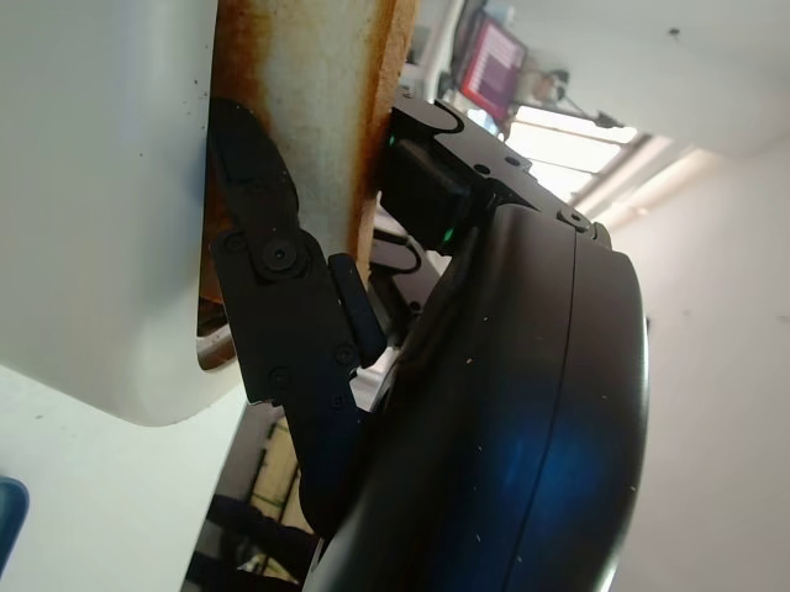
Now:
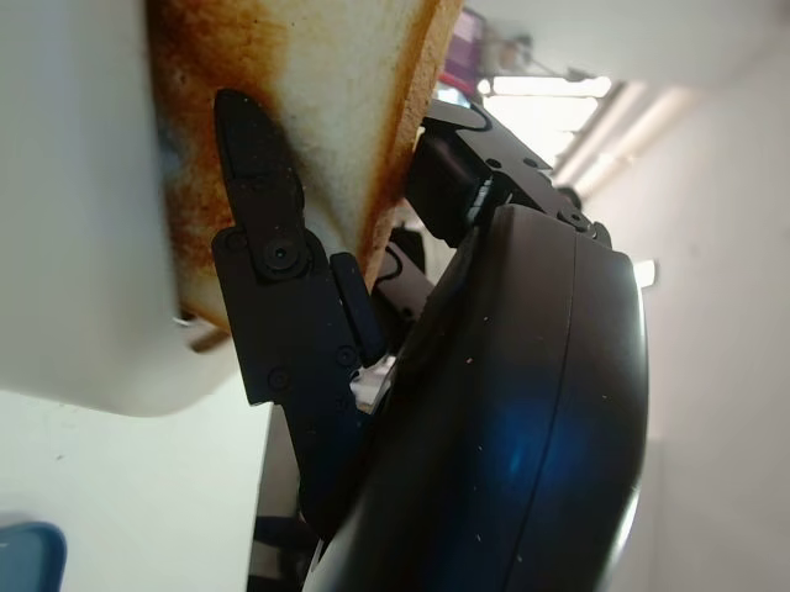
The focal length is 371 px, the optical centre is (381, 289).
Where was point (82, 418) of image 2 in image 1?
hidden
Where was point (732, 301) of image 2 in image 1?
[715, 368]
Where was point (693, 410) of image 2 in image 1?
[657, 466]
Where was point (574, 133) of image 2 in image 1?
[593, 175]
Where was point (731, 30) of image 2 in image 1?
[763, 104]
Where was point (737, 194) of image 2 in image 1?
[739, 264]
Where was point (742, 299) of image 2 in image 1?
[725, 367]
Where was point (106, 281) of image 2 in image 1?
[137, 298]
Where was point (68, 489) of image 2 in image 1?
[39, 449]
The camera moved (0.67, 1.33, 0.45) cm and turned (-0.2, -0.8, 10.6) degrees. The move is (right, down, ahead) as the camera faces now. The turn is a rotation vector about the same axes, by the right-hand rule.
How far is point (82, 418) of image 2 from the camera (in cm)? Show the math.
Match in image 1: hidden, so can't triangulate
Depth ≈ 24.9 cm
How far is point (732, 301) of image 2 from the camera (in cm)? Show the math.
Match in image 1: (715, 368)
Lens distortion: small
With the camera's turn undone = (715, 368) rotated by (0.2, 0.8, -10.6) degrees = (733, 304)
Parallax in y = 304 - 301 = 3 px, too small to triangulate
Depth ≈ 240.5 cm
